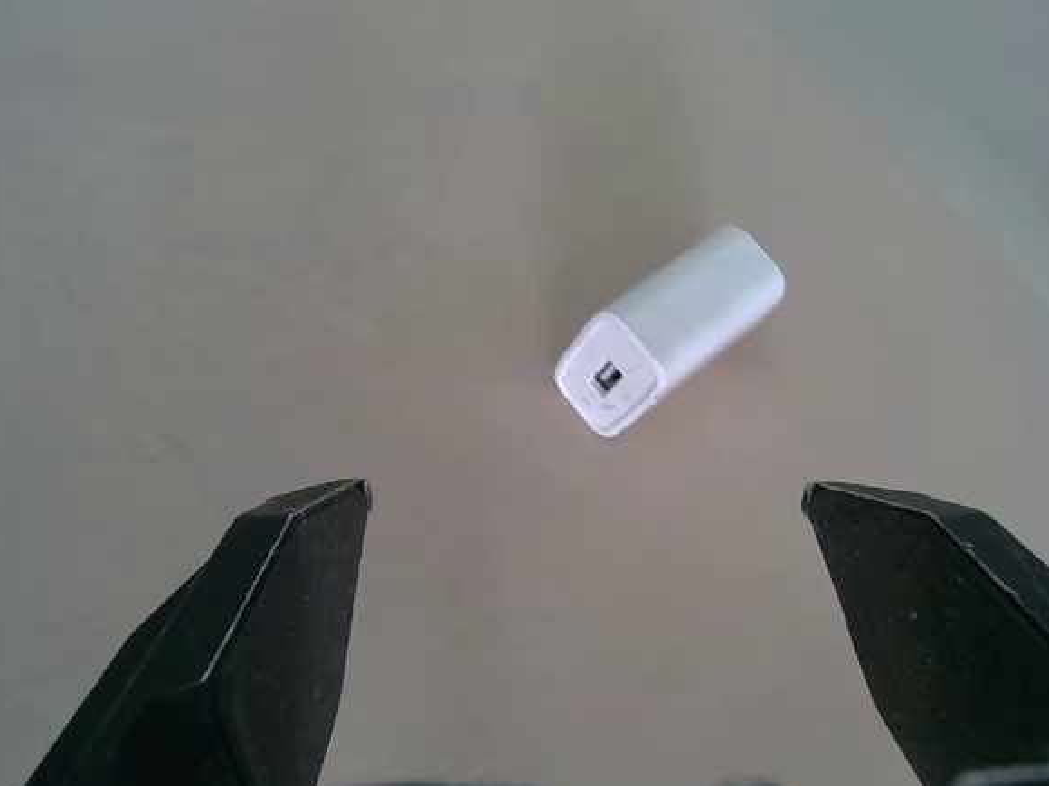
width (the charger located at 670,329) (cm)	2
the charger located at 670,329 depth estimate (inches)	6
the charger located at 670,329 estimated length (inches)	2
